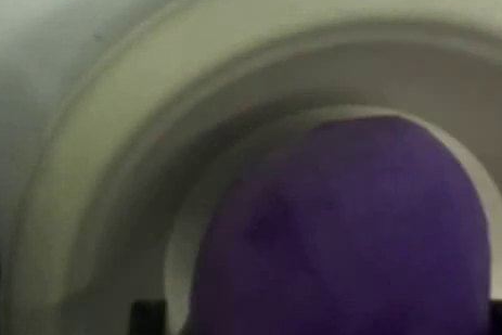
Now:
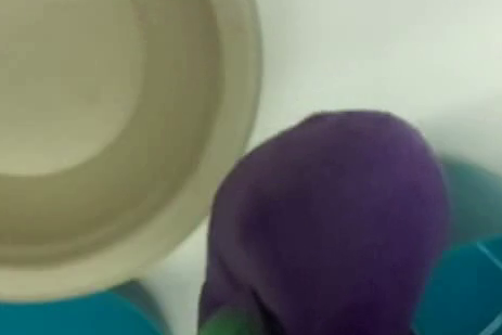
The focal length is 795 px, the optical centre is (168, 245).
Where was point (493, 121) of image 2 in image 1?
out of view
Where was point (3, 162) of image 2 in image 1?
out of view
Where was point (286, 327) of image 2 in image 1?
on the gripper
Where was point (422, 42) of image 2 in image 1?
out of view
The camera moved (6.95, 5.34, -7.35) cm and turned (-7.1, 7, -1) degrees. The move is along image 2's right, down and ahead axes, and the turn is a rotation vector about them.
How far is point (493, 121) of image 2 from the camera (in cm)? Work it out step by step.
In image 1: out of view, so can't triangulate
Depth ≈ 30.7 cm
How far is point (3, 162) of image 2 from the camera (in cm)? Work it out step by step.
In image 1: out of view, so can't triangulate
Depth ≈ 29.6 cm
